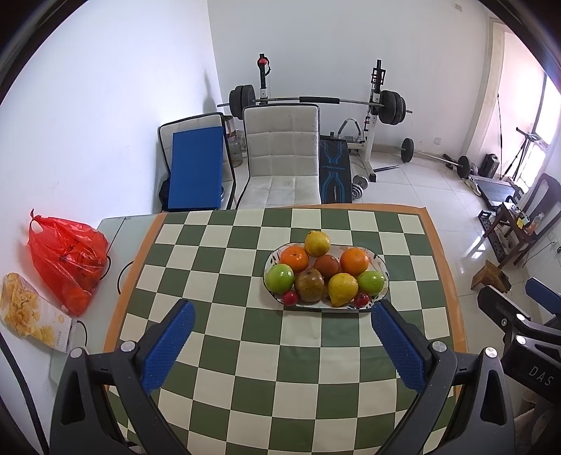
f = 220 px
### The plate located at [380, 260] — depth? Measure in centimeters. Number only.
45.9

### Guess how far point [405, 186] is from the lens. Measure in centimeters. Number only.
180.0

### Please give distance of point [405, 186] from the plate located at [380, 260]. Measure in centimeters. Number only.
174.4

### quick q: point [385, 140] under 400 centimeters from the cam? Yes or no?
yes

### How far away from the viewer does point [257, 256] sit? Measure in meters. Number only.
0.520

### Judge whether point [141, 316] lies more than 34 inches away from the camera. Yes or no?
no

